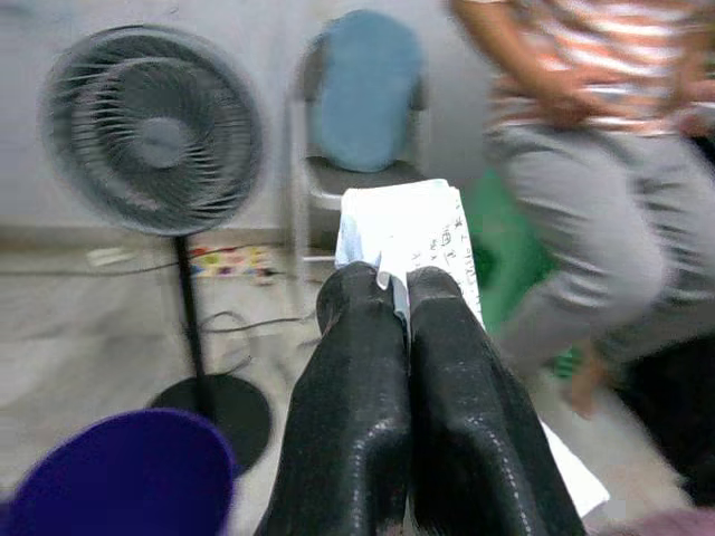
Tell me the distance from the viewpoint to the spot at pixel (x=122, y=163).
A) 37.2 inches
B) 22.3 inches
B
What's the distance between the white paper @ (x=412, y=237) and the spot at pixel (x=603, y=154)?
A) 31.1 inches
B) 49.3 inches
C) 12.4 inches
D) 19.6 inches
A
dist the spot at pixel (x=442, y=342) to the spot at pixel (x=648, y=185)?
A) 61.2 inches
B) 34.7 inches
B
